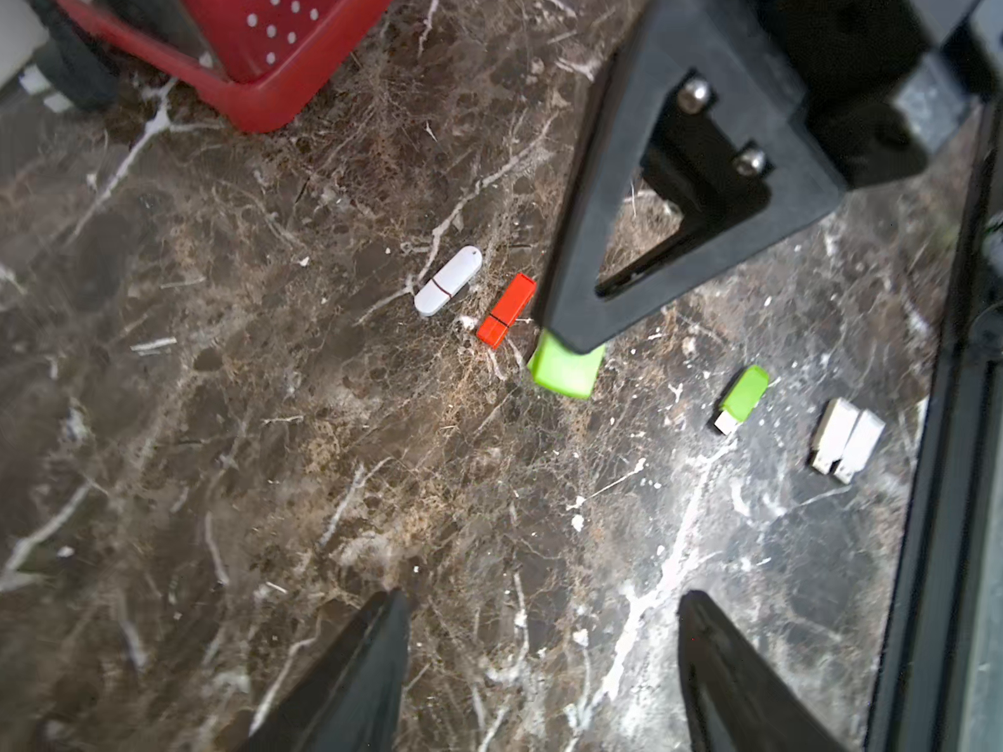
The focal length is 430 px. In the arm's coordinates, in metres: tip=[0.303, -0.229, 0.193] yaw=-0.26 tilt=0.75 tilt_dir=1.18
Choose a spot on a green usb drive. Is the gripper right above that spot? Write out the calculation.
Green usb drive: at (564, 371)
Spot straight below the gripper: (504, 540)
Gap right in the picture ≈ 0.010 m
Gap up in the picture ≈ 0.056 m
Picture right, in the arm's axes = (cos(yaw), sin(yaw)) = (cos(-0.26), sin(-0.26)) = (0.966, -0.257)
Picture up, in the arm's axes = (-sin(yaw), cos(yaw)) = (0.257, 0.966)
Move = gap right × picture right + gap up × picture up = 0.010 × (0.966, -0.257) + 0.056 × (0.257, 0.966) = (0.024, 0.052) m
Target = tip + move = (0.303, -0.229) + (0.024, 0.052) = (0.327, -0.177) m
Distance to move = √(0.024² + 0.052²) = 0.057 m
Lined up (within 0.02 m)? 0.057 ≥ 0.02, so no
